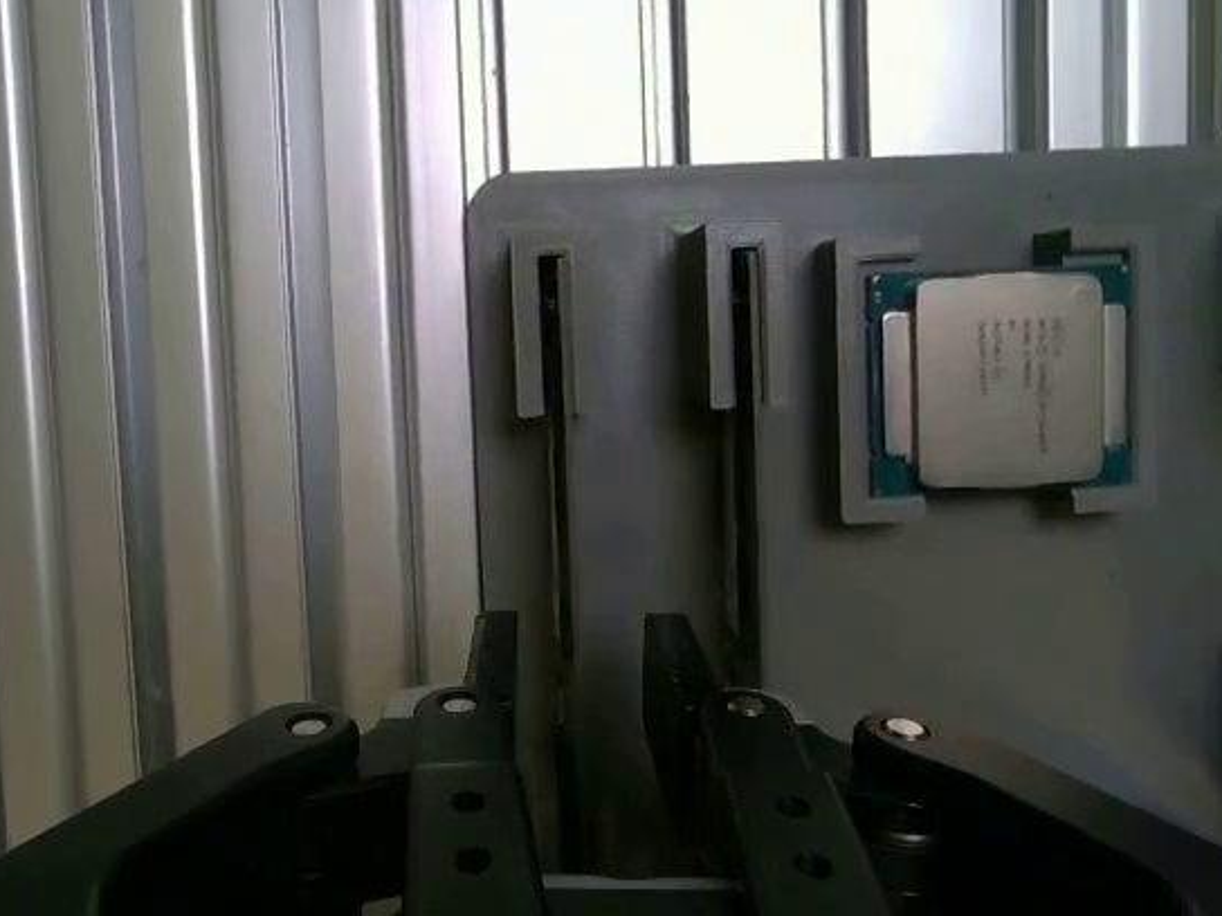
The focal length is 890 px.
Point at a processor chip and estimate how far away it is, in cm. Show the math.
Pixel: (1009, 353)
Endpoints: (1010, 272), (1010, 486)
Apparent size = 486 - 272 = 214 px
True size ~ 4.2 cm
Depth = focal length * true size / apparent size = 890 * 4.2 / 214 = 17.5 cm
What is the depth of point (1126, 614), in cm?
19.0
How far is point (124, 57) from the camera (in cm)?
19.6
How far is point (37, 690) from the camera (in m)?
0.199
